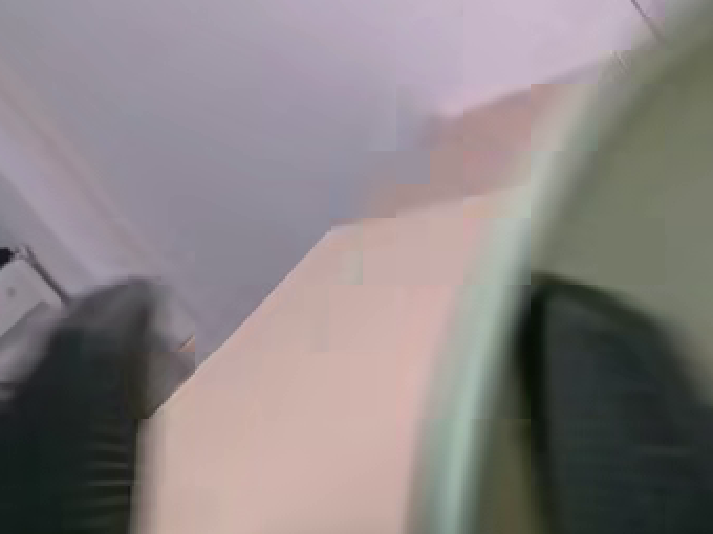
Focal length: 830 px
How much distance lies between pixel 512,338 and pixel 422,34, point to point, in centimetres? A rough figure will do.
88 centimetres
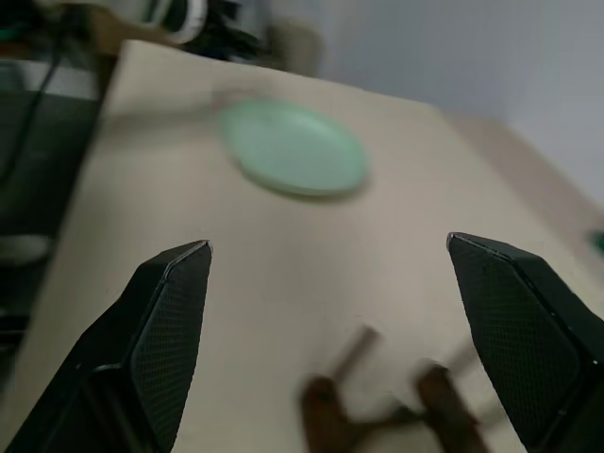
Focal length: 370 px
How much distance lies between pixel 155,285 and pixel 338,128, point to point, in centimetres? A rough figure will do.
51 centimetres
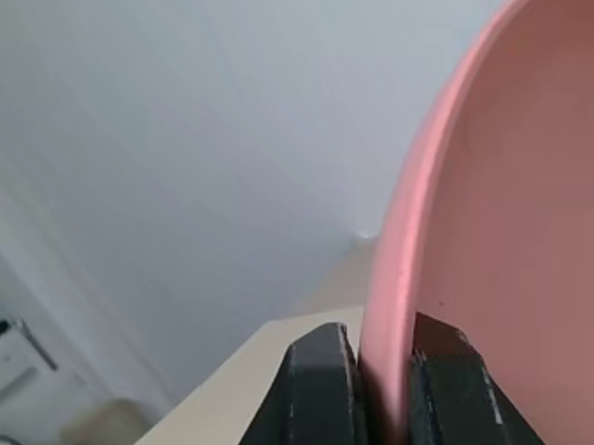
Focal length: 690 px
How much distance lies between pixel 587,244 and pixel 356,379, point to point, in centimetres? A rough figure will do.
10 centimetres
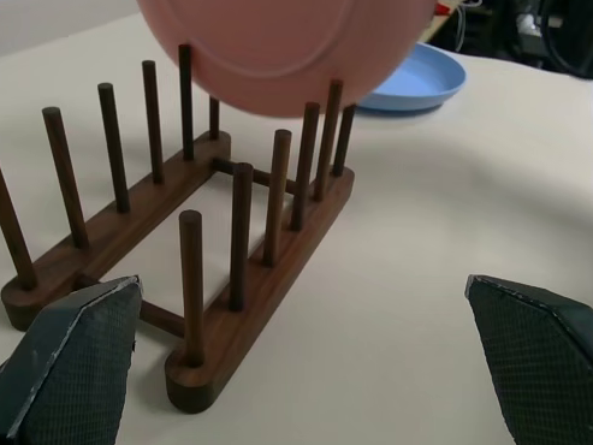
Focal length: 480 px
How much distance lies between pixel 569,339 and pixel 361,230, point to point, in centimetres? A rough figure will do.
25 centimetres
